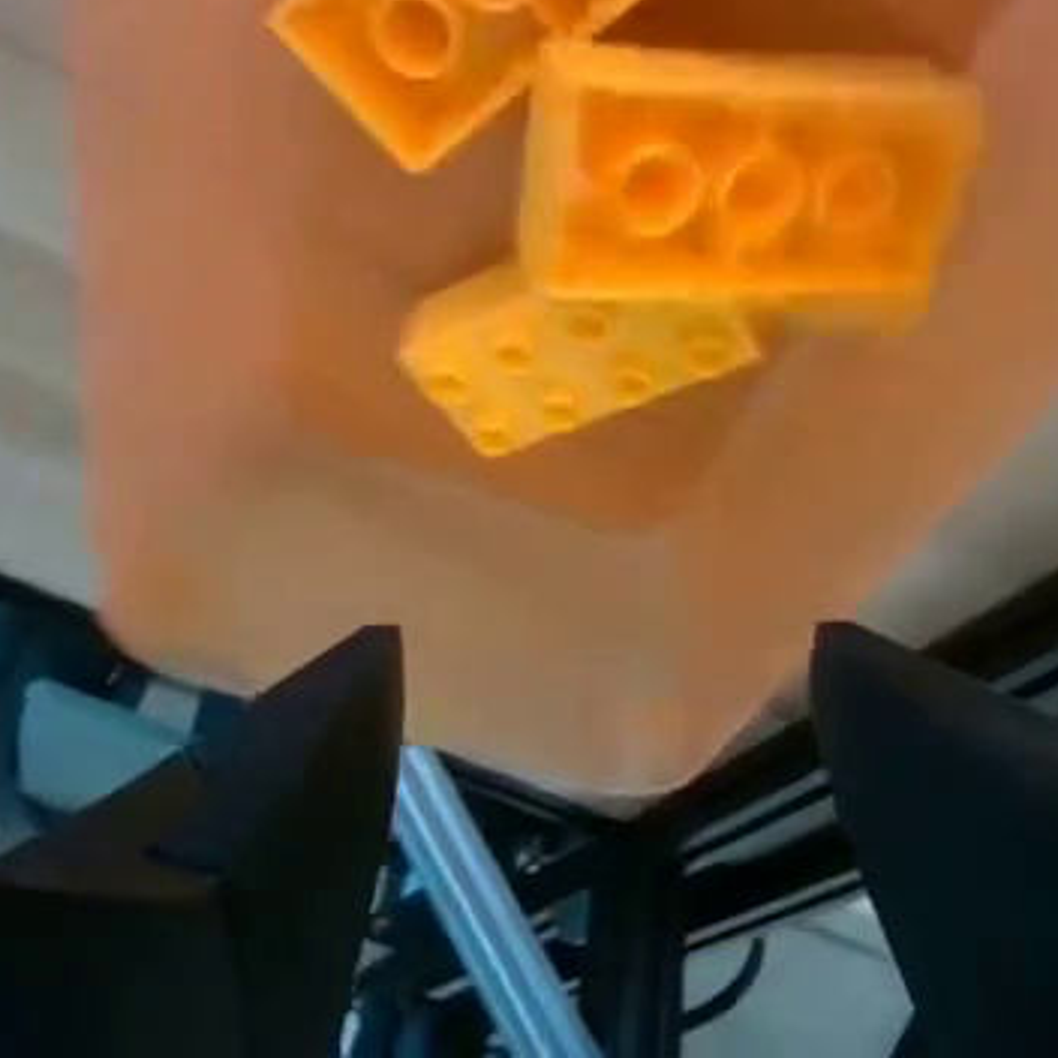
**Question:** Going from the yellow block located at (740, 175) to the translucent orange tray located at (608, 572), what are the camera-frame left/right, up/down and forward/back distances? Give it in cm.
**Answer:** left 1.4 centimeters, then down 6.6 centimeters, then forward 8.5 centimeters

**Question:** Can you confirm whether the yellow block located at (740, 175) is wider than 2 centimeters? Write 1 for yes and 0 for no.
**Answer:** 1

